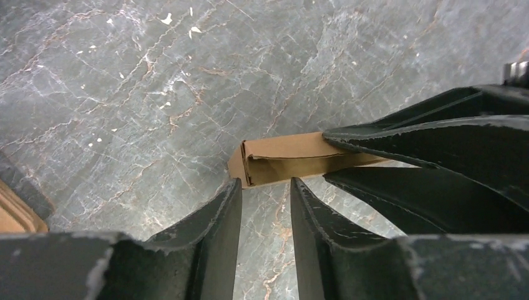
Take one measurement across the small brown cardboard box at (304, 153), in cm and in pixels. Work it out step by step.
Real span ≈ 2.5 cm
Endpoints: (301, 134), (308, 176)
Span in the image = √((308 - 301)² + (176 - 134)²) = 43 px
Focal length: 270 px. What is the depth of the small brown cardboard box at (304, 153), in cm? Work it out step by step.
Distance = focal length × real span / span in the image = 270 × 2.5 / 43 = 15.7 cm
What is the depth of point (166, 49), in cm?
23.3
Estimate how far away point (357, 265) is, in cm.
4.6
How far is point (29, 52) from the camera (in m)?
0.21
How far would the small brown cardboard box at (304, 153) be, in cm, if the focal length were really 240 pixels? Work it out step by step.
Distance = focal length × real span / span in the image = 240 × 2.5 / 43 = 14.0 cm
